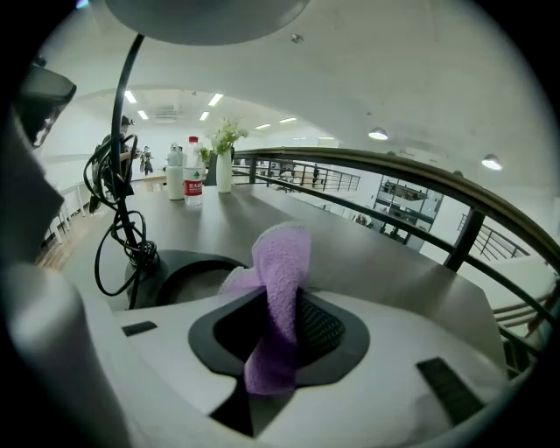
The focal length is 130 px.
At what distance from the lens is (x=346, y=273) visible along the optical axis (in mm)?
218

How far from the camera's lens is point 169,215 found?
1.043 feet

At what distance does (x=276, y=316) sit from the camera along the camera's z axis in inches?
3.54

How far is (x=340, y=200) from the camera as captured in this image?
0.596 m

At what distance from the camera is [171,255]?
165mm

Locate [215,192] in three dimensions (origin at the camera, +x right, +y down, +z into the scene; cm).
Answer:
(-30.7, -13.3, 57.2)

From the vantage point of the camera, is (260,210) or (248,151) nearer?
(260,210)

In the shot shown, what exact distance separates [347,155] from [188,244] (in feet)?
2.070

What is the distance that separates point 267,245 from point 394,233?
7255mm

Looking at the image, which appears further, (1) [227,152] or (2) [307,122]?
(2) [307,122]

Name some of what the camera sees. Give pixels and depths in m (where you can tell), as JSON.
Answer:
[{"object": "purple cloth", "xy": [283, 262], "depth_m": 0.098}, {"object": "cord", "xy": [115, 206]}]

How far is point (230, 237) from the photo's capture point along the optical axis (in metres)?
0.272

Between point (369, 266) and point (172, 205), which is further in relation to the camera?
point (172, 205)

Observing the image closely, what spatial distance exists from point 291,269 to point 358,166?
56.5cm

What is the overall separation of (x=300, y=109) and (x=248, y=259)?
3.600 meters

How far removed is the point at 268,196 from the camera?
63.0 centimetres

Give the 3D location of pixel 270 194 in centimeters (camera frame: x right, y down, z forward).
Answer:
(-5.4, -13.7, 66.6)

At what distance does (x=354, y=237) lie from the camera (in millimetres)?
351
